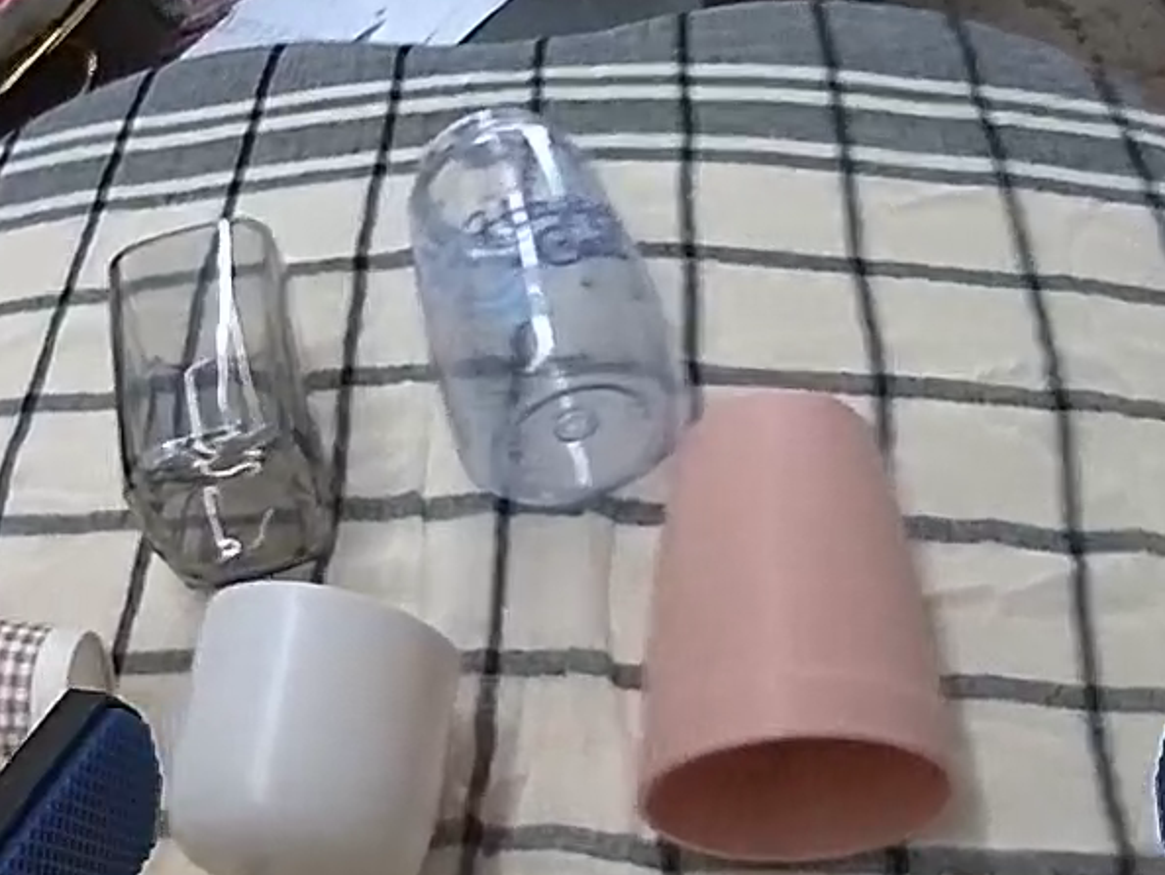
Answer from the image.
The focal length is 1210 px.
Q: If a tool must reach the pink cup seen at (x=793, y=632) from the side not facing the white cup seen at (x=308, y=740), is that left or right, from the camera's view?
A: right
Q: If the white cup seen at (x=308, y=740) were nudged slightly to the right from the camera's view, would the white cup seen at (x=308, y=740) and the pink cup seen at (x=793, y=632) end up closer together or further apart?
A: closer together
